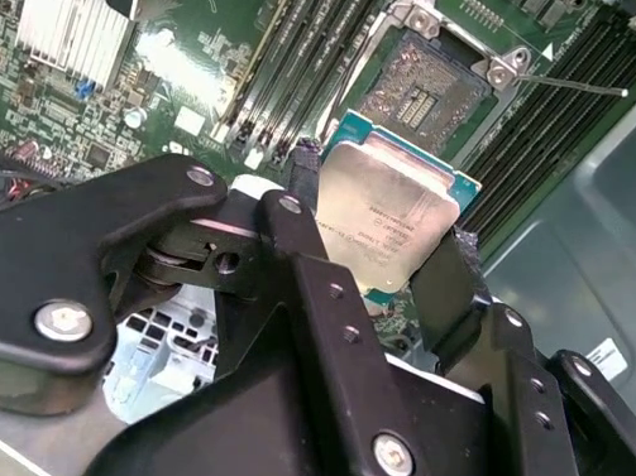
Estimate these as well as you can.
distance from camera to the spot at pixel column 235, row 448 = 6.0 cm
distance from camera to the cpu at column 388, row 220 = 14.6 cm
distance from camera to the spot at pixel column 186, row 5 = 23.6 cm
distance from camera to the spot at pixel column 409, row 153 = 14.2 cm
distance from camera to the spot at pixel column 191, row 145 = 27.2 cm
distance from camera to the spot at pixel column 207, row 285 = 10.6 cm
